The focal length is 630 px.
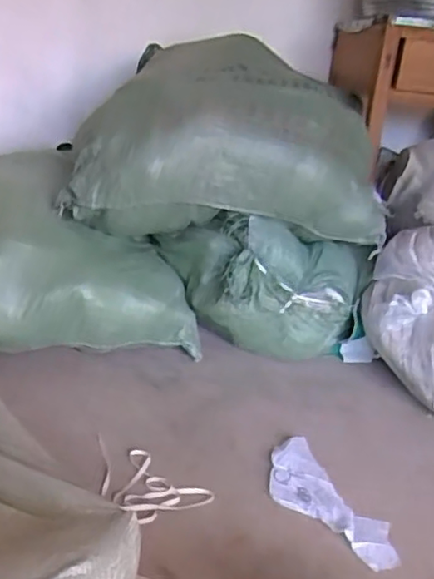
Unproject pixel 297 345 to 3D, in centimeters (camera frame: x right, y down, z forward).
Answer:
(18.9, 13.3, 149.3)

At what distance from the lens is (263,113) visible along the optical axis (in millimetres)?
1426

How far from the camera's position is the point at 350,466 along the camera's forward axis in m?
1.17

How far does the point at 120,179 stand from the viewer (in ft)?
4.57

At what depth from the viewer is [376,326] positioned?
142.9 cm

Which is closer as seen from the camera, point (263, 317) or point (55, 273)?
point (55, 273)

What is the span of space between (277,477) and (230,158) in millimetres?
704

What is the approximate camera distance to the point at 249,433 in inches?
47.02

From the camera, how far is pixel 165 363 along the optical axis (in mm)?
1429

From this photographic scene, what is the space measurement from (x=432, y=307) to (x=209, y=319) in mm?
505

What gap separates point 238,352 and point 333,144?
0.54 meters

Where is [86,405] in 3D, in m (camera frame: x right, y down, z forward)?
(-0.252, 0.224, 1.202)

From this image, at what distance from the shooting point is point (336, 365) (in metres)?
1.53

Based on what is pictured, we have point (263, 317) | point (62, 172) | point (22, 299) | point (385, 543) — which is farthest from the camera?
point (62, 172)

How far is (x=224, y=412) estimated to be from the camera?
1278 mm

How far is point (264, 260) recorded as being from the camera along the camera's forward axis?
141.7 centimetres

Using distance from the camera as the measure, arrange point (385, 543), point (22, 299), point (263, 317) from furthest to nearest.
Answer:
point (263, 317)
point (22, 299)
point (385, 543)

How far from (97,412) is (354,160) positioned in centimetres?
79.0

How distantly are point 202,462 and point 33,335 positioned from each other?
47.2 cm

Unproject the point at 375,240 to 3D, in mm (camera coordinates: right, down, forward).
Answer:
(395, -124, 1582)

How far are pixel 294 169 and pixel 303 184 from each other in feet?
0.13

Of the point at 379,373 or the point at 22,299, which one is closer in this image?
the point at 22,299

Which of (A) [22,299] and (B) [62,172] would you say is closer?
(A) [22,299]
